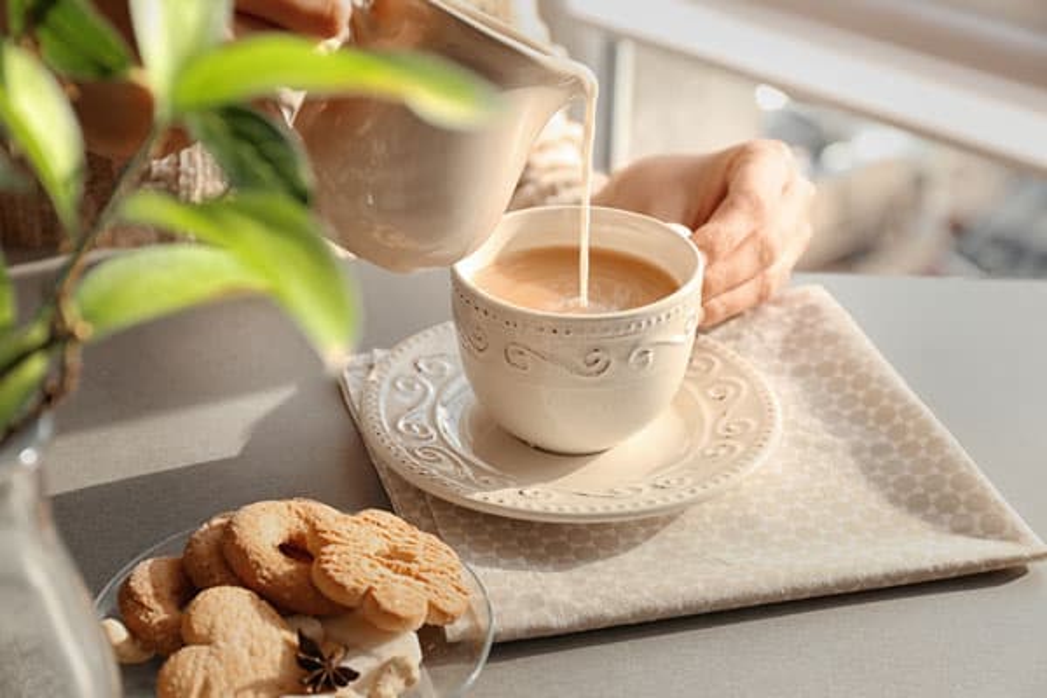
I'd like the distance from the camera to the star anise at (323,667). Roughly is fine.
Roughly 71 cm from the viewpoint.
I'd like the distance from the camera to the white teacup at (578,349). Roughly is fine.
Roughly 84 cm from the viewpoint.
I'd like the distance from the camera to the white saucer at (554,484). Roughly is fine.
Roughly 85 cm from the viewpoint.
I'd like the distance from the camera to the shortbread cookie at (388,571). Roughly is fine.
Roughly 75 cm from the viewpoint.
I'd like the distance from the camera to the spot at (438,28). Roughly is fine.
Roughly 76 cm from the viewpoint.
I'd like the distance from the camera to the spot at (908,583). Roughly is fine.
Roughly 80 cm from the viewpoint.
